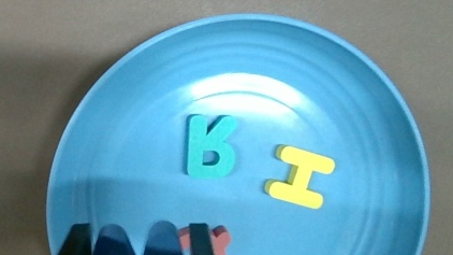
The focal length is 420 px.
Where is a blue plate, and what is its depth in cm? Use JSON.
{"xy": [297, 87], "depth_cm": 22.5}
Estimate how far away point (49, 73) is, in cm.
22.0
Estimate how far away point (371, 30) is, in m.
0.23
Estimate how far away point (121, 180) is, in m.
0.22
